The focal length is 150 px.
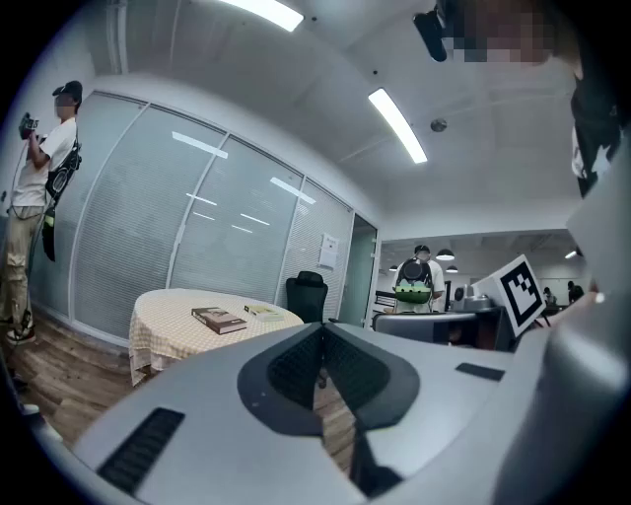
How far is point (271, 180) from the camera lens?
1.62 m

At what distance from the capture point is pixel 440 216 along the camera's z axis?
2268 mm

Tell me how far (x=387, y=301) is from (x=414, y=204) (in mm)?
2136

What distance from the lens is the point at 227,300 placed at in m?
1.00

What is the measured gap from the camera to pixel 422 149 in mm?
1456

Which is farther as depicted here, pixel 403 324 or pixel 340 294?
pixel 340 294

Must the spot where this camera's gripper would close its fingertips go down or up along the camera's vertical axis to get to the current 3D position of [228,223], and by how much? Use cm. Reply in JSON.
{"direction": "up", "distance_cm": 32.8}

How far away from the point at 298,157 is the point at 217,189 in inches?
46.22

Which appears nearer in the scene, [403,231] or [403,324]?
[403,324]

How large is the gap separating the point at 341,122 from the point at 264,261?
7.528 feet

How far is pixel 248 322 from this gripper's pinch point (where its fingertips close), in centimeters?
78.0

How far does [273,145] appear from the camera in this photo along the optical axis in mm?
1616

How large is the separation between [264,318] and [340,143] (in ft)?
8.93

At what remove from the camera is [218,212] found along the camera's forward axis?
4.146 ft

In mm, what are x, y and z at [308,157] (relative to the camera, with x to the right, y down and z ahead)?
(-130, -1374, 1961)

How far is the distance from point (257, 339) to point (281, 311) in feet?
3.64

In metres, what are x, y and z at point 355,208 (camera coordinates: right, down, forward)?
(0.697, -0.774, 2.596)

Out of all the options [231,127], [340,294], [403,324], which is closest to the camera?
[403,324]

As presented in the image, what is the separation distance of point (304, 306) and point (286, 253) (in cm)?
63.4

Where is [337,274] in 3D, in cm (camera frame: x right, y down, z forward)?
(32.0, 36.4, 226.7)

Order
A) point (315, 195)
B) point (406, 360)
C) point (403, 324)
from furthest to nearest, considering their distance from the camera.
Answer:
1. point (315, 195)
2. point (403, 324)
3. point (406, 360)

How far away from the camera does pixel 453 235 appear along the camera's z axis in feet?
6.69

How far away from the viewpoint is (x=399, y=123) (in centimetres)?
124.8

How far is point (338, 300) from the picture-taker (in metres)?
2.27

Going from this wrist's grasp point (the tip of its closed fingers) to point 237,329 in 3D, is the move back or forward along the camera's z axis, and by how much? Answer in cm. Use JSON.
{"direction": "forward", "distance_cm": 46.5}

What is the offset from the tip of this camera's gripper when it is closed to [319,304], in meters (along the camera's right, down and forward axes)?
(0.026, 0.574, 1.585)

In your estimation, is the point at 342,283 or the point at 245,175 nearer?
the point at 245,175
